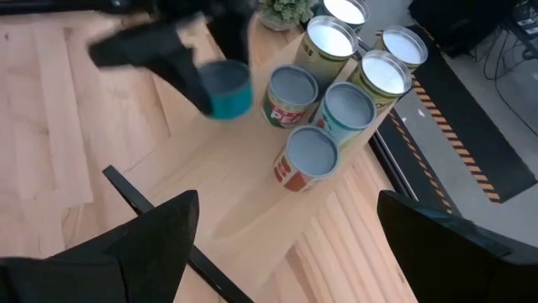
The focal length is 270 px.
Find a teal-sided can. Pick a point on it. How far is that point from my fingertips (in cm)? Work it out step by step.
Where the fingertips would meet: pixel (293, 199), depth: about 10.9 cm
Teal-sided can: pixel (227, 89), depth: about 26.6 cm
Ahead = object depth - fingertip depth = 26.6 - 10.9 = 15.7 cm
Right of the fingertips: about -4.9 cm
Down from the fingertips: about -8.1 cm
Total distance = sqrt(ahead^2 + right^2 + down^2) = sqrt(15.7^2 + (-4.9)^2 + (-8.1)^2) = 18.3 cm
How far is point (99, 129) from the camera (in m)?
0.47
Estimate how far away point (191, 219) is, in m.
0.10
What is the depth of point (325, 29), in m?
0.34
